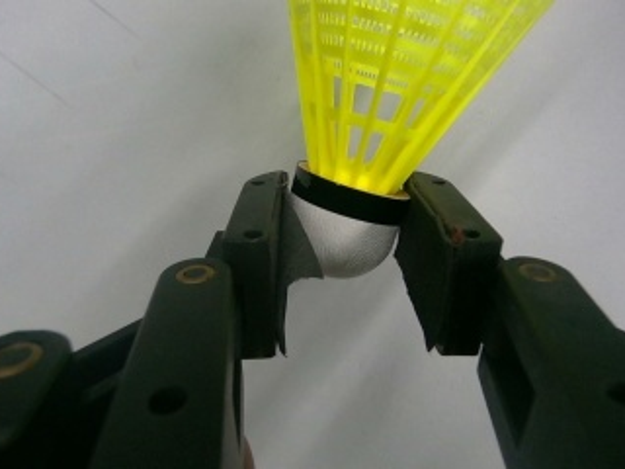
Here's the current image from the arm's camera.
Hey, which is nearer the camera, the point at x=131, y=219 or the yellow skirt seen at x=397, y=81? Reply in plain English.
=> The yellow skirt seen at x=397, y=81 is closer.
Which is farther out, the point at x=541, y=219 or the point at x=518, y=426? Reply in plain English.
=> The point at x=541, y=219 is the more distant one.
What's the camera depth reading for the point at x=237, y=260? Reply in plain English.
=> 7.8 centimeters or so.
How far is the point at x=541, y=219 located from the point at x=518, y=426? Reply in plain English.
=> It comes to 10.7 centimeters.
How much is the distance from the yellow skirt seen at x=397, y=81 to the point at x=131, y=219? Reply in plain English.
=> Best guess: 9.5 centimeters.
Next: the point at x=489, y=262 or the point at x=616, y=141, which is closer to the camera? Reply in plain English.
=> I'd say the point at x=489, y=262.
